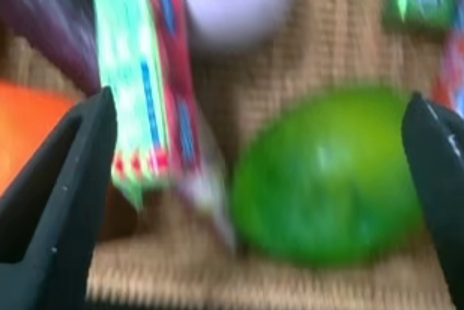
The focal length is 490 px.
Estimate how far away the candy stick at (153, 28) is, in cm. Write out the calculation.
Physical span ≈ 3.2 cm
Opposite edges: (97, 34), (186, 26)
Span in the image = √((186 − 97)² + (34 − 26)²) = 89 px
Depth = focal length × physical span ÷ span in the image = 490 × 3.2 ÷ 89 = 17.6 cm
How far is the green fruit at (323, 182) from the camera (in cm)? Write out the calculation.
Physical span ≈ 6.2 cm
Opposite edges: (316, 94), (330, 267)
Span in the image = √((330 − 316)² + (267 − 94)²) = 174 px
Depth = focal length × physical span ÷ span in the image = 490 × 6.2 ÷ 174 = 17.5 cm
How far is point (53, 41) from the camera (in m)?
0.19
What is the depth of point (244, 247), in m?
0.19
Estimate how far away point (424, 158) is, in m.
0.12
